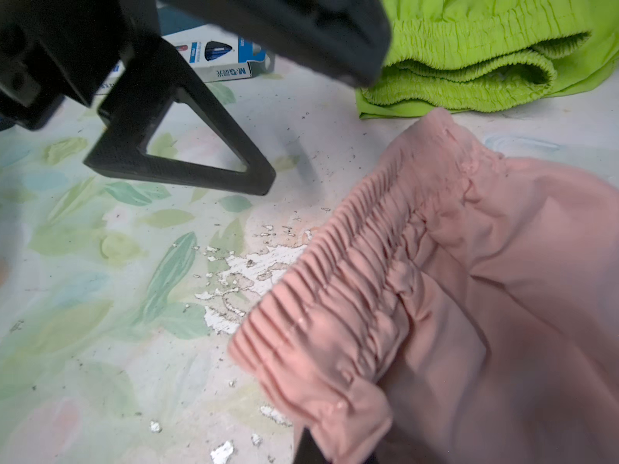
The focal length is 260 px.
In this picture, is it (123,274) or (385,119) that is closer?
(123,274)

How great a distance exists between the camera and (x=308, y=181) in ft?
0.728

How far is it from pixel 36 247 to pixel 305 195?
0.204 meters

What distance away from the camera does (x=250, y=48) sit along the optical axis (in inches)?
11.23

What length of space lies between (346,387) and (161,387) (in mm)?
129

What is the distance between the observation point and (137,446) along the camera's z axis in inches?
5.81

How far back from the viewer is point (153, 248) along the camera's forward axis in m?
0.204

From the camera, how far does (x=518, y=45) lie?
207mm

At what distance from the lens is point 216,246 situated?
0.200 metres

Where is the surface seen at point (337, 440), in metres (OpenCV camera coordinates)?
(0.007, 0.050, 0.065)

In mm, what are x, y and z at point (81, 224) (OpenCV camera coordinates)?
(-175, -5, 219)

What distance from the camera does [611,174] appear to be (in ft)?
0.667

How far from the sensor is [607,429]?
12.2 cm

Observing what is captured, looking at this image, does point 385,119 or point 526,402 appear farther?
point 385,119

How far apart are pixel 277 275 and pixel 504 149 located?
222mm

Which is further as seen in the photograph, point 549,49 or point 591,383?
point 549,49

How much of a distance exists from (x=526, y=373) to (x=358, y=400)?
0.128m

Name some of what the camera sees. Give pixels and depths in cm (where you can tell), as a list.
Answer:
- lime green shorts (496, 60): 21.5 cm
- small pen box (218, 60): 27.8 cm
- gathered waistband (358, 281)
